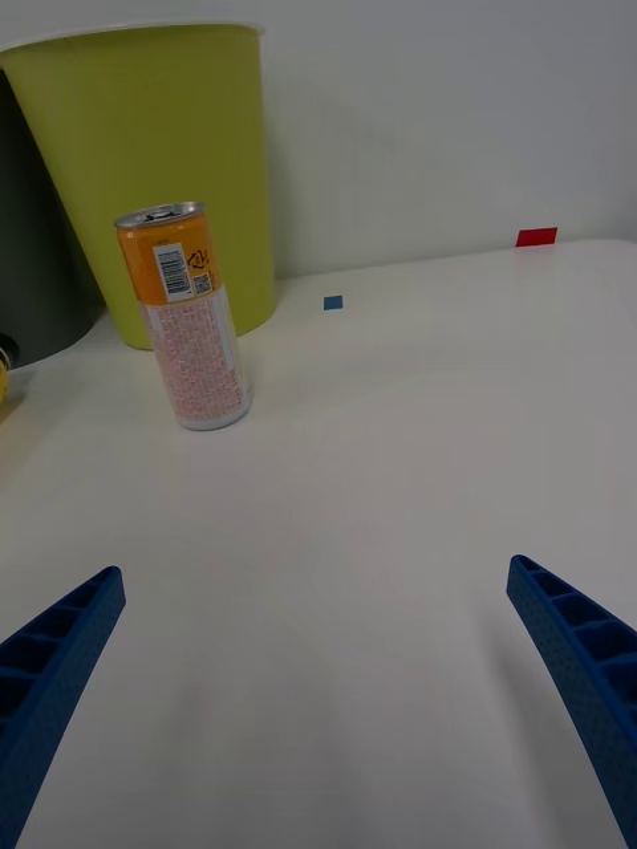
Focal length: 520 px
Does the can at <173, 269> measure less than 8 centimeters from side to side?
Yes.
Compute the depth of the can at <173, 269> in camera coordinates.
The depth is 28.3 centimeters.
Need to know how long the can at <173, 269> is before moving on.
It measures roughly 13.6 centimeters.
